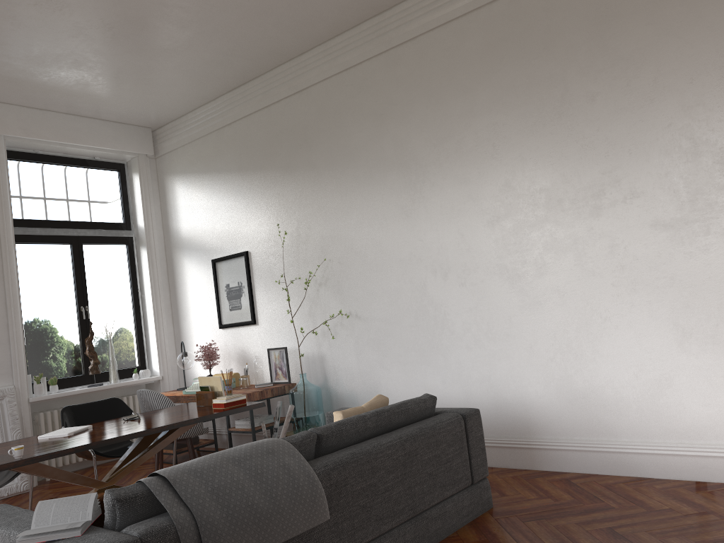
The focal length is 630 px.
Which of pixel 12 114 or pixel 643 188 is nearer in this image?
pixel 643 188

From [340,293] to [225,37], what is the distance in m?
2.58

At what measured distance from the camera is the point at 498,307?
4.99 meters

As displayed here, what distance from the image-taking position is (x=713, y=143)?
13.0 ft

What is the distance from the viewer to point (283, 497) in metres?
2.73

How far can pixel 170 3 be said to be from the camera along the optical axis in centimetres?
501

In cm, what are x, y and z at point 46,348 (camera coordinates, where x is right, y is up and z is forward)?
(-352, -70, 698)

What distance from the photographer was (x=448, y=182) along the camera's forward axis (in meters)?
5.24

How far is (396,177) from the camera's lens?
5581 mm

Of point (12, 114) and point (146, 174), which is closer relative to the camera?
point (12, 114)

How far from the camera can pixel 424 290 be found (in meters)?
5.44

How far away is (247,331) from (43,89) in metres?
3.23

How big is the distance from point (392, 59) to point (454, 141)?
40.3 inches

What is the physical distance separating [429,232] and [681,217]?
1.98 meters

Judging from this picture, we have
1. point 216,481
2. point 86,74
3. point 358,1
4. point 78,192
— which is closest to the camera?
point 216,481

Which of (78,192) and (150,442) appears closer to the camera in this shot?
(150,442)

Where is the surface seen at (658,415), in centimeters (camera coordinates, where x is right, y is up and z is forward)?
(201, -88, 425)

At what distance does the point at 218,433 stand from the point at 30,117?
406 cm

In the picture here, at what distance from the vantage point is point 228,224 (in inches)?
281

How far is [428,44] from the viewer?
17.5 ft

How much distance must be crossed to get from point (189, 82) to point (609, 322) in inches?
190

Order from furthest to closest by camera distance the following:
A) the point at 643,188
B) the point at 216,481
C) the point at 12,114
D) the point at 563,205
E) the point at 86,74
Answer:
the point at 12,114 > the point at 86,74 > the point at 563,205 > the point at 643,188 > the point at 216,481

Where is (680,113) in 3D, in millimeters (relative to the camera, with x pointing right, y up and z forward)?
(2080, 1121, 4094)
